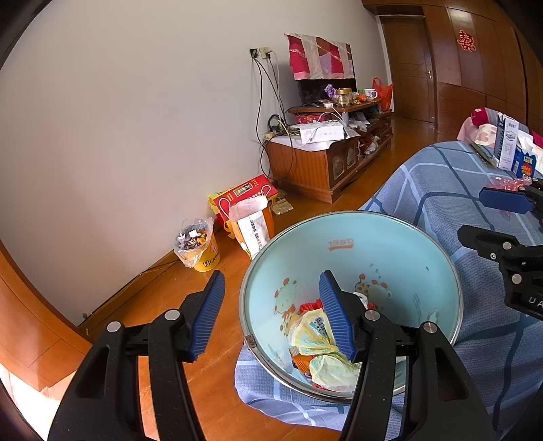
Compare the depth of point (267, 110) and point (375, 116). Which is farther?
Given point (267, 110) and point (375, 116), the farther one from the lens is point (375, 116).
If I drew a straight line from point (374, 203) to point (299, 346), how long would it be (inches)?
The distance separating point (374, 203) and point (299, 346) is roughly 14.5 inches.
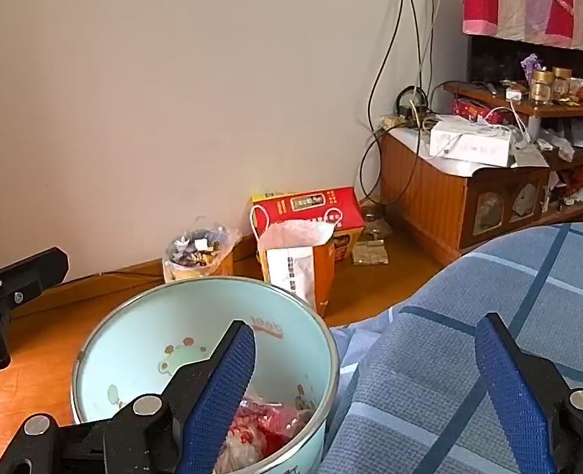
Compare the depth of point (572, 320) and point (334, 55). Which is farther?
Given point (572, 320) and point (334, 55), the farther one from the lens is point (334, 55).
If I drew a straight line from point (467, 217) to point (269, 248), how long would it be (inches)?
The distance separating point (467, 217) and point (269, 248) is roughly 24.7 inches.
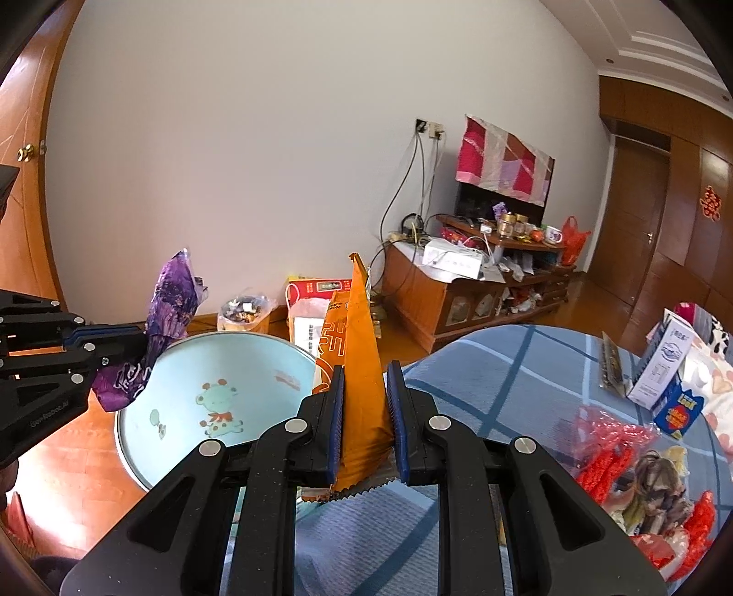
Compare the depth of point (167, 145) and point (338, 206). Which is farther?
Given point (167, 145) and point (338, 206), the farther one from the lens is point (338, 206).
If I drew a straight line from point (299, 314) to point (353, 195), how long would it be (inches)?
The distance separating point (299, 314) and point (353, 195) is roughly 25.4 inches.
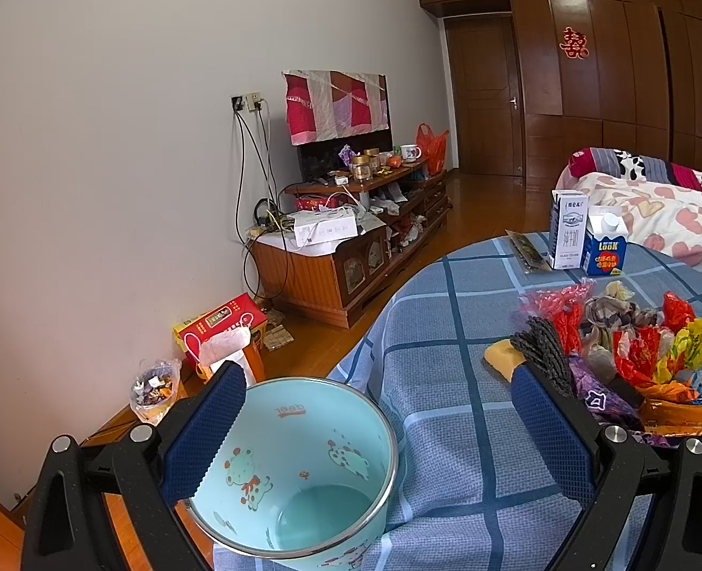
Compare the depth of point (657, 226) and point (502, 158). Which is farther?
Given point (657, 226) and point (502, 158), the farther one from the lens is point (502, 158).
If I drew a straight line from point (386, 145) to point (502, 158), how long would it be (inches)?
The distance separating point (386, 145) and point (502, 158) is roughly 88.9 inches.
